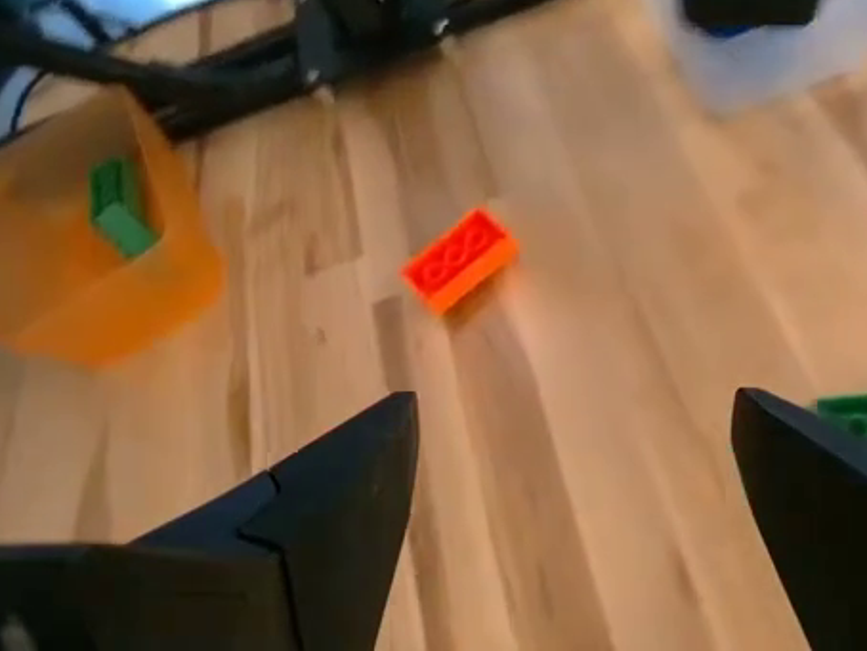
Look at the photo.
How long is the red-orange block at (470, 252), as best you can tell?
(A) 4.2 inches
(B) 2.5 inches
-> (B) 2.5 inches
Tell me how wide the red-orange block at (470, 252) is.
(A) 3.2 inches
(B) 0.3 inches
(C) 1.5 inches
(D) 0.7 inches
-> (C) 1.5 inches
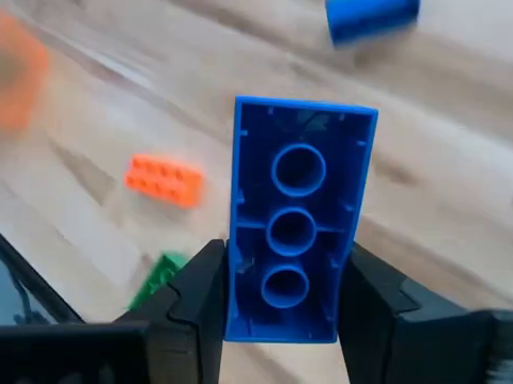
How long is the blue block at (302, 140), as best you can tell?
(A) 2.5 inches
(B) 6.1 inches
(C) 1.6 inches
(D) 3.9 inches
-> (A) 2.5 inches
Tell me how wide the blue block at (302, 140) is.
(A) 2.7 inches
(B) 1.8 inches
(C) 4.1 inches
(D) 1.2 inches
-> (D) 1.2 inches
